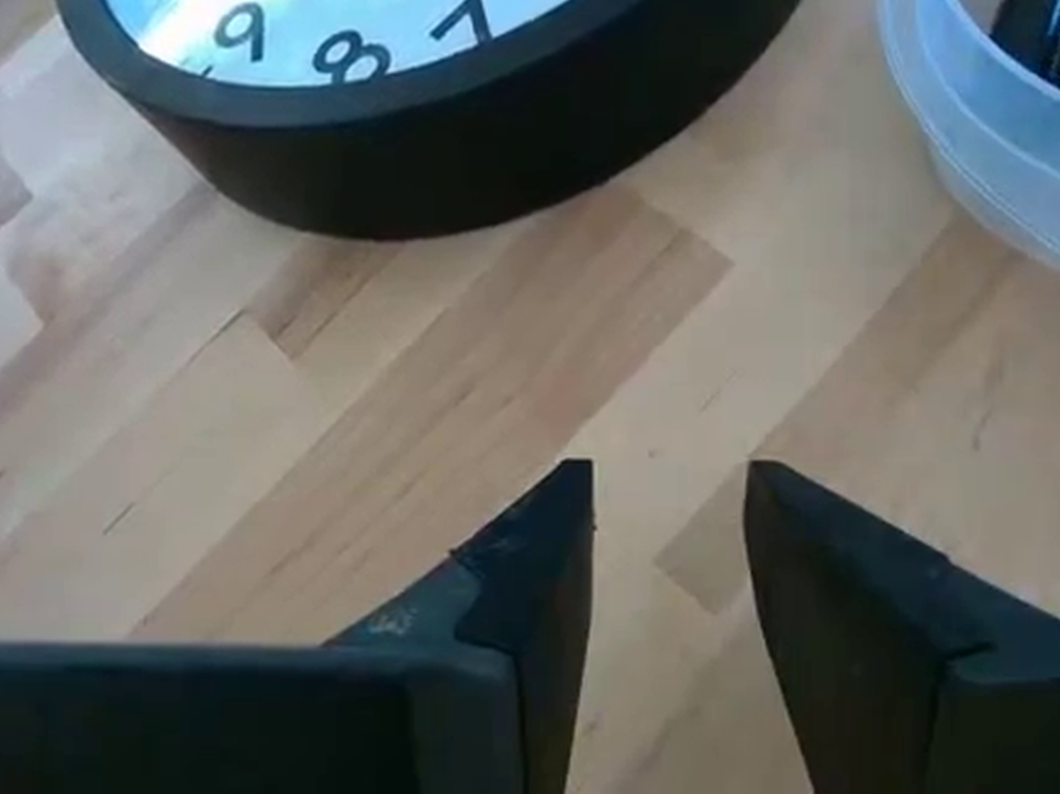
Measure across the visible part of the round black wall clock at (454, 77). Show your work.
Physical size ≈ 13.8 cm
Edges: (106, 77), (734, 77)
Size in pixels = 734 - 106 = 628 px
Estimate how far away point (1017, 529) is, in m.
0.13
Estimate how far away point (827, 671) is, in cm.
6.8
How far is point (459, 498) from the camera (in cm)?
15.7
